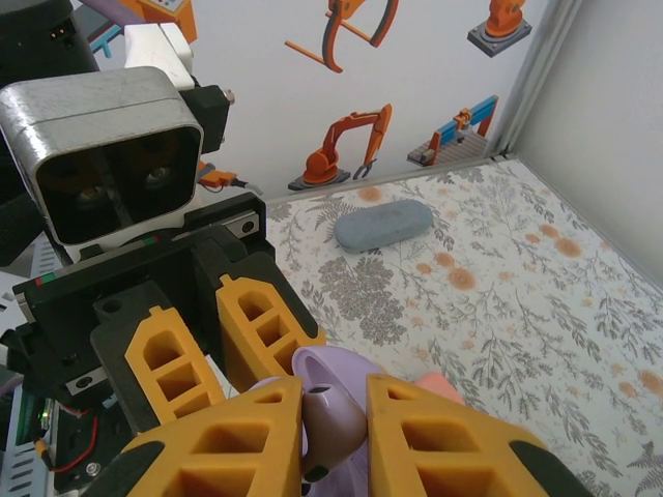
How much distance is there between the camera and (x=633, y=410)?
0.48 m

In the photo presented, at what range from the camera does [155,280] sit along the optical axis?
0.494ft

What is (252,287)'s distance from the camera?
147mm

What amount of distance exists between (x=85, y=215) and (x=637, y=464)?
1.867ft

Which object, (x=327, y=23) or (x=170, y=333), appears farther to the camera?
(x=327, y=23)

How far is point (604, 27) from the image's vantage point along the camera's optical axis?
65.9cm

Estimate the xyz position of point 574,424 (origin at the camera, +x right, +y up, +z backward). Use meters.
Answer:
(0.277, -0.202, -0.463)

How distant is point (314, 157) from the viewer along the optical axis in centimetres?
73.7

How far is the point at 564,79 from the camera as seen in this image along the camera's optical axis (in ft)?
2.44

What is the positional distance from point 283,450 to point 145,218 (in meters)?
0.09

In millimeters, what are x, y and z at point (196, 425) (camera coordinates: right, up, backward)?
(-23, -30, -69)

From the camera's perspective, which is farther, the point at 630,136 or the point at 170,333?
the point at 630,136

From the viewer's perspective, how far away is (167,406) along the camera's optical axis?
117 millimetres

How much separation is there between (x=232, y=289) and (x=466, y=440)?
0.322 ft

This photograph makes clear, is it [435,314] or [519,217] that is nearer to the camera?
[435,314]

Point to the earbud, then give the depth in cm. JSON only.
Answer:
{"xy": [334, 419], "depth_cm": 8.5}

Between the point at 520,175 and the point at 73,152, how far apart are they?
80.9cm

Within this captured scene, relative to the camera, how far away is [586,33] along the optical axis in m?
0.69

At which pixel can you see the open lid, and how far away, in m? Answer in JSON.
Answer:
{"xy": [347, 364], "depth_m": 0.114}
